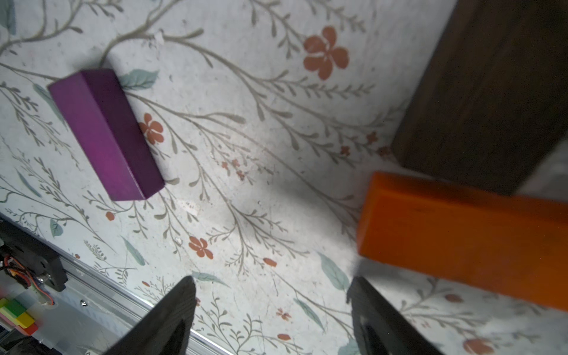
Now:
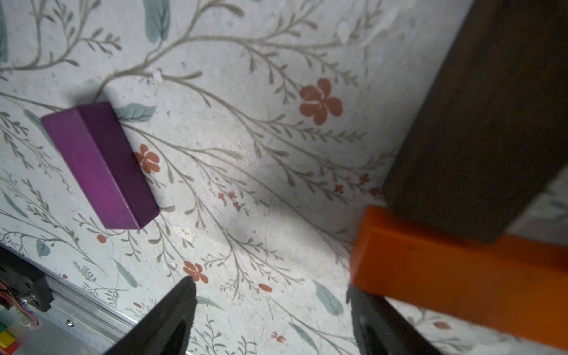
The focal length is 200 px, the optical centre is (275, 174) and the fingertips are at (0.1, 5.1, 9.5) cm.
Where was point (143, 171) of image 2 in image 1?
[148, 142]
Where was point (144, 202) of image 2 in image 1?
[149, 173]
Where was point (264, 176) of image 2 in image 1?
[268, 140]
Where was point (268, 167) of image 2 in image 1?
[271, 131]
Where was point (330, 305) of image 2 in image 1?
[335, 278]
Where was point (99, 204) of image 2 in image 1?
[105, 174]
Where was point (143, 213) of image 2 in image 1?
[147, 184]
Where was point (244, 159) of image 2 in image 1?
[247, 123]
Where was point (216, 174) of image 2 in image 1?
[219, 141]
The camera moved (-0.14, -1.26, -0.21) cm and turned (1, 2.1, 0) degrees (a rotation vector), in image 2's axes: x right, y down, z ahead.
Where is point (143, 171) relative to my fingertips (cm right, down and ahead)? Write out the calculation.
In image 1: (148, 142)
Lens distortion: small
Corrected for the turn = (148, 142) rotated by (-1, -2.1, 0) degrees = (138, 145)
Disparity in y = 145 − 171 = -26 px
Pixels from centre = 145 − 174 = -29 px
Depth = (focal length × move down − pixels from centre × move ahead) ÷ disparity = (200 × (-1.26) − (-29) × (-0.21)) ÷ (-26) = (-252 − 6.09) ÷ (-26) = -258.09 ÷ (-26) = 9.9 cm
Right of the camera = (x − centre x) × depth ÷ focal length = (143 − 275) × 9.9 ÷ 200 = -6.5 cm
Down from the camera = (y − centre y) × depth ÷ focal length = (171 − 174) × 9.9 ÷ 200 = -0.1 cm
From the fingertips = (right, down, depth) − fingertips = (-6.5, -0.1, 9.9) − (0.1, 5.1, 9.5) = (-6.6, -5.2, 0.4) cm
Would closing now pinch that exact spot? no
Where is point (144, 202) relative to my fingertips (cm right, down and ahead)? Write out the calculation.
In image 1: (149, 173)
Lens distortion: small
Corrected for the turn = (149, 173) rotated by (-1, -2.1, 0) degrees = (139, 177)
Disparity in y = 177 − 202 = -25 px
Pixels from centre = 177 − 174 = 3 px
Depth = (focal length × move down − pixels from centre × move ahead) ÷ disparity = (200 × (-1.26) − 3 × (-0.21)) ÷ (-25) = (-252 − (-0.63)) ÷ (-25) = -251.37 ÷ (-25) = 10.1 cm
Right of the camera = (x − centre x) × depth ÷ focal length = (144 − 275) × 10.1 ÷ 200 = -6.6 cm
Down from the camera = (y − centre y) × depth ÷ focal length = (202 − 174) × 10.1 ÷ 200 = 1.4 cm
From the fingertips = (right, down, depth) − fingertips = (-6.6, 1.4, 10.1) − (0.1, 5.1, 9.5) = (-6.7, -3.7, 0.6) cm
Would closing now pinch that exact spot? no
